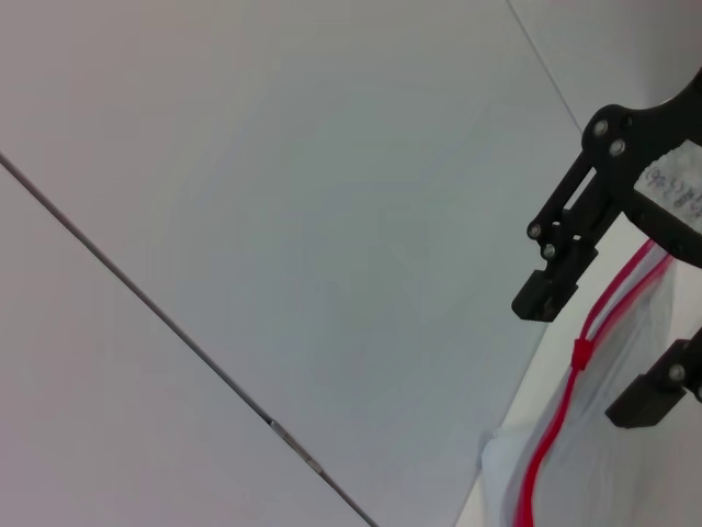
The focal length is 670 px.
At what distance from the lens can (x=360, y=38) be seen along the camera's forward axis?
1.469 ft

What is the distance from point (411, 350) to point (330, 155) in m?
0.14

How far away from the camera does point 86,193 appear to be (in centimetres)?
31.6

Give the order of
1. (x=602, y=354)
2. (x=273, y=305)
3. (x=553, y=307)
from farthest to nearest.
(x=602, y=354) > (x=273, y=305) > (x=553, y=307)

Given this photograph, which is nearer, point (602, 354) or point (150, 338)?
point (150, 338)

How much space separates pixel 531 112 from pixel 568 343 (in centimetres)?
19.9

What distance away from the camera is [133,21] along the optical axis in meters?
0.34

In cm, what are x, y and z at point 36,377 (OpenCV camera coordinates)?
(-13.4, 4.8, 29.4)

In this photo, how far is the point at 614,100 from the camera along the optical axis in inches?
26.55

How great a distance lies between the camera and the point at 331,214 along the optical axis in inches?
16.23

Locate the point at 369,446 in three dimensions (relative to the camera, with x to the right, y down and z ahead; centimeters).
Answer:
(1.6, 11.0, 41.0)

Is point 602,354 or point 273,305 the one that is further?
point 602,354

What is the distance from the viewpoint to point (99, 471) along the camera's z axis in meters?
0.31

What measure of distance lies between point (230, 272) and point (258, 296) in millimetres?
21

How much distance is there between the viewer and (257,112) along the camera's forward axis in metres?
0.39

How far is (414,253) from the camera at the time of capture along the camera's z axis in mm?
456

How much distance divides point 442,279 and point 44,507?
0.935 feet

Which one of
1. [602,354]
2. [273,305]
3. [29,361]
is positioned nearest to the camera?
[29,361]

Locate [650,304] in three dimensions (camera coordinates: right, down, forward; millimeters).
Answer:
(220, 27, 483)

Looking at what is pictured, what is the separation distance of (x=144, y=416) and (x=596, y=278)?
38.4cm

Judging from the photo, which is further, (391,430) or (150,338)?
(391,430)

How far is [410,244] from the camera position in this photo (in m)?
0.46

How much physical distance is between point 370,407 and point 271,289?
3.97 inches
